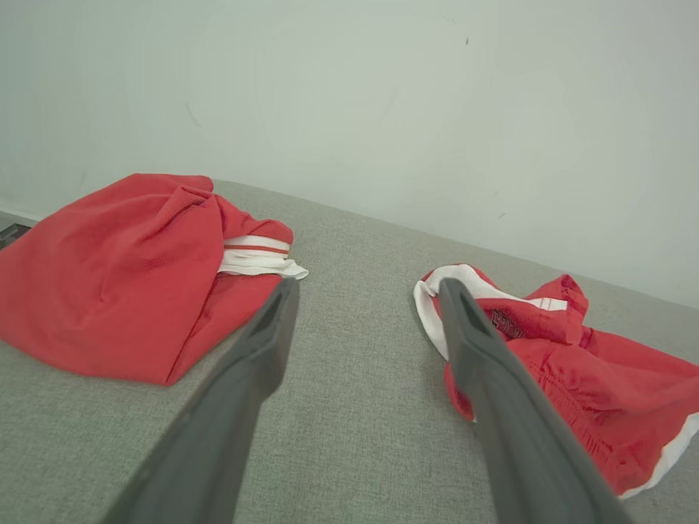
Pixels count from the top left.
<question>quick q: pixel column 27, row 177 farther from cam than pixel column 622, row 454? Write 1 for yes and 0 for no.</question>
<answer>1</answer>
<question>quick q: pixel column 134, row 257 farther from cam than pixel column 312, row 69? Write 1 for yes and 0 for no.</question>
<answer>0</answer>
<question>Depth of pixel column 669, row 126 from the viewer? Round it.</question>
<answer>21 inches</answer>
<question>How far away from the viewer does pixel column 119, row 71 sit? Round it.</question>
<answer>22 inches</answer>
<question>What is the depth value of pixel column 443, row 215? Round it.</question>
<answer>25 inches</answer>
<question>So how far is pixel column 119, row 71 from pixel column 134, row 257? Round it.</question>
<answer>19 inches</answer>
